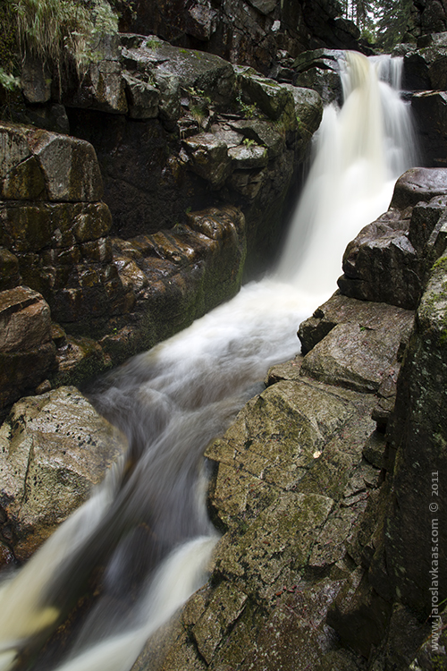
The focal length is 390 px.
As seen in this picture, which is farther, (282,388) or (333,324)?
(333,324)

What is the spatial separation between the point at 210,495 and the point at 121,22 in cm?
1123

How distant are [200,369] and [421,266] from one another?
389cm

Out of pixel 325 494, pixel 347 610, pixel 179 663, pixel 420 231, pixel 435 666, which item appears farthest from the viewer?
pixel 420 231

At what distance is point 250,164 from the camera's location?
870 cm

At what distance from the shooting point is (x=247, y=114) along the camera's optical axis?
920 cm

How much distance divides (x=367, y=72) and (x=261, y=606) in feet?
52.0

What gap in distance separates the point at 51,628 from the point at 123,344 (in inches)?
166

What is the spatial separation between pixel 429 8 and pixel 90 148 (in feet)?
60.3

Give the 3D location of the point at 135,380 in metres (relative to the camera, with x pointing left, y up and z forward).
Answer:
(1.52, -0.78, 6.64)

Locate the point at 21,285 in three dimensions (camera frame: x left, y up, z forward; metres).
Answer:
(2.83, 0.69, 5.39)

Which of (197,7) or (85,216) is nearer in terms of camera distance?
(85,216)

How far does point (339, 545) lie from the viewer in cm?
282

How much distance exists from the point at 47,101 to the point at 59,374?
4.02 m

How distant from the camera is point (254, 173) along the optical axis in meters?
9.05

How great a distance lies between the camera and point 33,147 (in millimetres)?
5258

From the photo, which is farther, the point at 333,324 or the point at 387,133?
the point at 387,133

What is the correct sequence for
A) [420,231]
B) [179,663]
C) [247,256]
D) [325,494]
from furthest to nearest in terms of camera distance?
[247,256], [420,231], [325,494], [179,663]

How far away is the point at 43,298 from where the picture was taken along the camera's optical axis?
5.51m

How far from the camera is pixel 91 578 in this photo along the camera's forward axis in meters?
3.85

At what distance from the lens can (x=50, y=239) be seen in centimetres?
562

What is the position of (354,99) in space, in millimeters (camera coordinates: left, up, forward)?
(-4316, 7764, 12695)

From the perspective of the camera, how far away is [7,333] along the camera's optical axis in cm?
502
